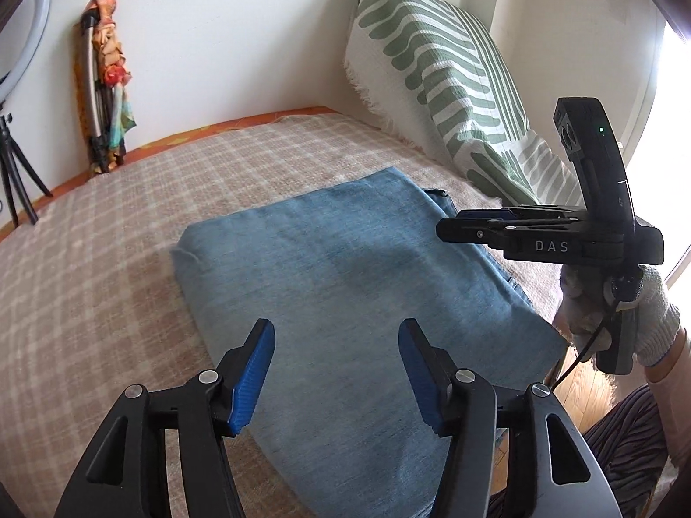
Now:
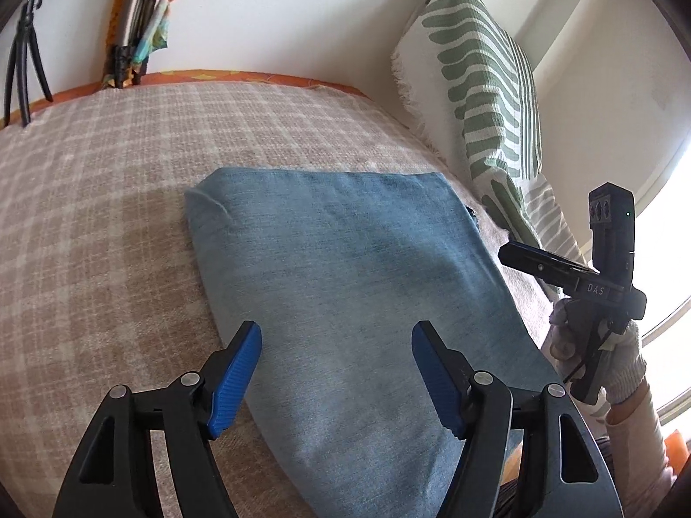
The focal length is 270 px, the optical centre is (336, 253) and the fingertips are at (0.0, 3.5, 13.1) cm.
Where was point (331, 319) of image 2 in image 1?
[290, 327]
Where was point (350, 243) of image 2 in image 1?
[303, 258]
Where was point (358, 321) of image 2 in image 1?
[317, 323]
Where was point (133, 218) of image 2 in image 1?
[138, 280]
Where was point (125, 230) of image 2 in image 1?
[133, 291]
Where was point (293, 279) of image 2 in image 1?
[254, 300]
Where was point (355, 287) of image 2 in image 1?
[311, 295]
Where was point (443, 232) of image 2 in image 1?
[401, 223]
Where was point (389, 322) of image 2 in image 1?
[346, 320]
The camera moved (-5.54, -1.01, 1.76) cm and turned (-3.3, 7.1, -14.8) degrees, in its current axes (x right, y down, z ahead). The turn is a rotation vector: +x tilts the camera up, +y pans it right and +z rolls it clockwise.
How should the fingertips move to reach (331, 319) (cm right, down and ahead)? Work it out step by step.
Same point in image 1: (290, 327)
Lens distortion: small
Corrected for the turn = (290, 327) rotated by (3.3, -7.1, 14.8) degrees = (240, 294)
Parallax in x = 240 - 331 = -91 px
Pixels from centre = 240 - 336 = -96 px
Depth = (focal length * move right - pixels from centre * move ahead) / parallax = (270 * (-5.54) - (-96) * 1.76) / (-91) = (-1495.8 - (-168.96)) / (-91) = -1326.84 / (-91) = 14.6 cm
Right of the camera = (x - centre x) * depth / focal length = (331 - 336) * 14.6 / 270 = -0.3 cm
Down from the camera = (y - centre y) * depth / focal length = (319 - 253) * 14.6 / 270 = 3.6 cm
From the fingertips = (right, down, depth) - fingertips = (-0.3, 3.6, 14.6) - (0.0, 3.5, 13.1) = (-0.3, 0.1, 1.5) cm
Between the fingers? maybe
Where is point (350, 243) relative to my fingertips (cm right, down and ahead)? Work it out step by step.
Same point in image 1: (303, 258)
Lens distortion: small
Corrected for the turn = (303, 258) rotated by (3.3, -7.1, 14.8) degrees = (270, 229)
Parallax in x = 270 - 350 = -80 px
Pixels from centre = 270 - 336 = -66 px
Depth = (focal length * move right - pixels from centre * move ahead) / parallax = (270 * (-5.54) - (-66) * 1.76) / (-80) = (-1495.8 - (-116.16)) / (-80) = -1379.64 / (-80) = 17.2 cm
Right of the camera = (x - centre x) * depth / focal length = (350 - 336) * 17.2 / 270 = 0.9 cm
Down from the camera = (y - centre y) * depth / focal length = (243 - 253) * 17.2 / 270 = -0.6 cm
From the fingertips = (right, down, depth) - fingertips = (0.9, -0.6, 17.2) - (0.0, 3.5, 13.1) = (0.9, -4.1, 4.1) cm
Between the fingers? no
